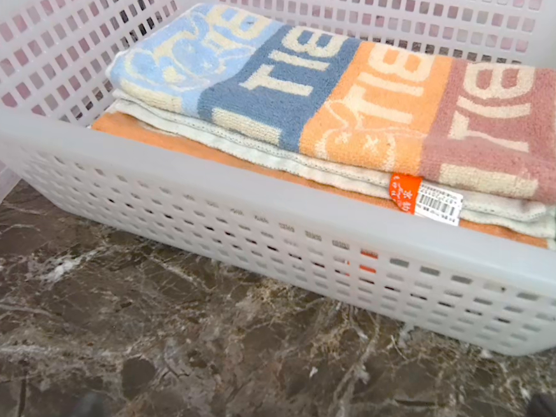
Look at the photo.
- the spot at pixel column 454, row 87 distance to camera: 25.3cm
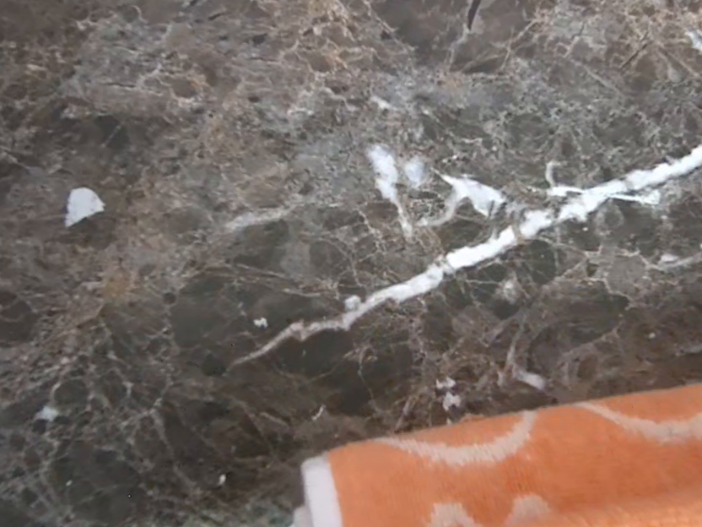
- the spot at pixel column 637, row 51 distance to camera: 19.3cm
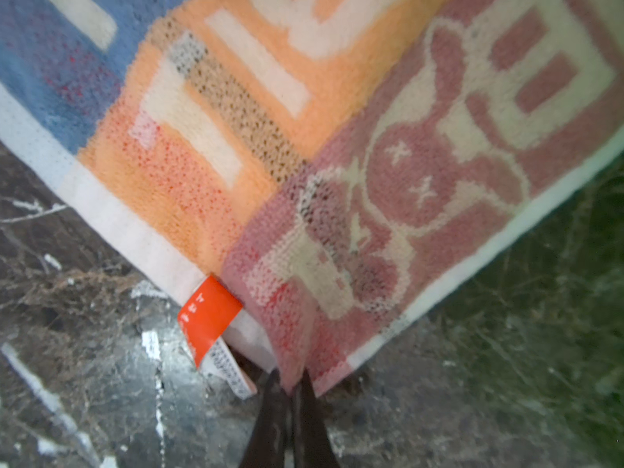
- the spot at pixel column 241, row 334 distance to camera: 9.1cm
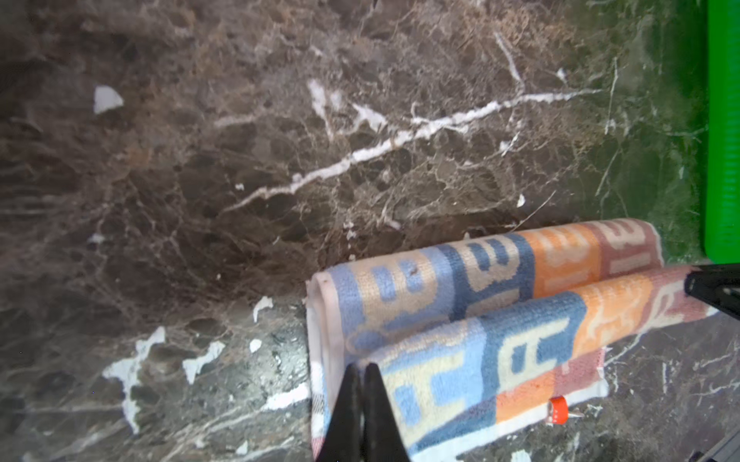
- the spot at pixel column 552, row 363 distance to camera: 14.3cm
